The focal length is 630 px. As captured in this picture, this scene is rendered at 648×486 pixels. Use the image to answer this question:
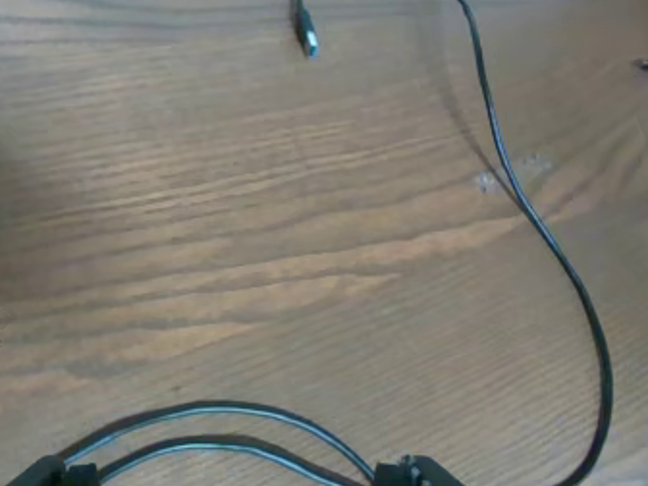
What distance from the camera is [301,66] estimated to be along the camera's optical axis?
434 mm

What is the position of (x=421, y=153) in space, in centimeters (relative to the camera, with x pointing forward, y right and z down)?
(45.3, 6.6, -6.2)

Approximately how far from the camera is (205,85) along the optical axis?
1.280 feet

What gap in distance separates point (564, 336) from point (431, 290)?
4.21 inches

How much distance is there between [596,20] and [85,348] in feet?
1.822

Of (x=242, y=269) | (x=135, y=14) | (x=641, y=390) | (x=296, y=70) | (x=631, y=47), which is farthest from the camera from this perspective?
(x=631, y=47)

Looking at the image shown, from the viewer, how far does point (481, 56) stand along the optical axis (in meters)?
0.524

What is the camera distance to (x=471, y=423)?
38.4 cm

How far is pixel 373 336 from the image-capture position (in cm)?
37.5

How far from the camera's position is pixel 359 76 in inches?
17.95

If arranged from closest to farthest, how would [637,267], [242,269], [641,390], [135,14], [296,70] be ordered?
[242,269] < [135,14] < [296,70] < [641,390] < [637,267]

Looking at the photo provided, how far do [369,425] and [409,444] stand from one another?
1.07 inches

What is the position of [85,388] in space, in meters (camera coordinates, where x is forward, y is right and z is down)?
(0.288, -0.115, 0.070)

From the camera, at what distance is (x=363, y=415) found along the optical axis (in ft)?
1.156

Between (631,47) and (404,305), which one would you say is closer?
(404,305)

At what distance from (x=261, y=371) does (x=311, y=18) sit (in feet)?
0.857

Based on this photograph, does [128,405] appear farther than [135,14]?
No

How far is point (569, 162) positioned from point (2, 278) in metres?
0.425

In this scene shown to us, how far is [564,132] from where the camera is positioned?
1.756 ft

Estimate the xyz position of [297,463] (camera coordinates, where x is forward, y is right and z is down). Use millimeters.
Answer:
(323, -14, 115)

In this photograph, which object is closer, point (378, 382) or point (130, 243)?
point (130, 243)

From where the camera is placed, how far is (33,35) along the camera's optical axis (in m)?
0.348

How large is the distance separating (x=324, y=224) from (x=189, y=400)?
0.458 feet
